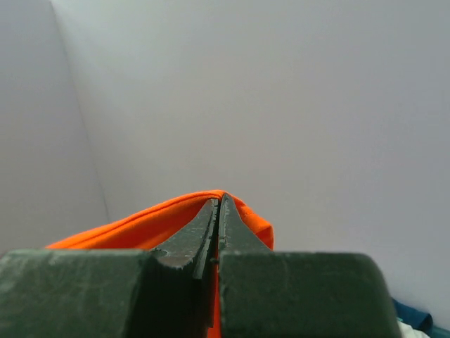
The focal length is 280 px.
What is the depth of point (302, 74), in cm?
56.0
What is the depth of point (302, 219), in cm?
70.2
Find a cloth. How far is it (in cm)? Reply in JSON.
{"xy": [420, 320], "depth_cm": 62.4}
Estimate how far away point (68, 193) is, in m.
0.916
